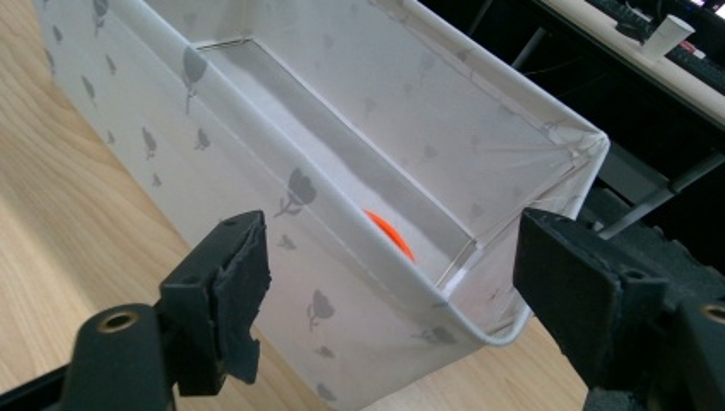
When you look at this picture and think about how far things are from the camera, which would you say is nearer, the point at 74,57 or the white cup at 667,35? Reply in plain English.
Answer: Of the point at 74,57 and the white cup at 667,35, the one in front from the camera's view is the point at 74,57.
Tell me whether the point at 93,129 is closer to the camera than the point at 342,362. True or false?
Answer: False
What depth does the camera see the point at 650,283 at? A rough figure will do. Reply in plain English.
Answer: The distance between the camera and the point at 650,283 comes out to 62 mm.
